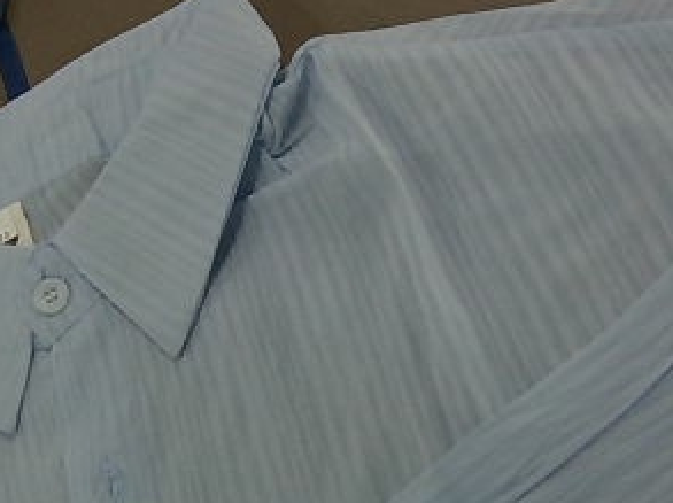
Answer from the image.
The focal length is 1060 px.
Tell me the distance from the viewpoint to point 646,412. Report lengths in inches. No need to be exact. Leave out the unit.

10

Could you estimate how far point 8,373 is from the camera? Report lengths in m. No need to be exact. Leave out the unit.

0.35

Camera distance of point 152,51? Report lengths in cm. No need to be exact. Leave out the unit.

36

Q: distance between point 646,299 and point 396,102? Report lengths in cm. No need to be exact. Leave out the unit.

9

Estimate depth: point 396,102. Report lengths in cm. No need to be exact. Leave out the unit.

31

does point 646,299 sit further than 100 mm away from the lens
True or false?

true

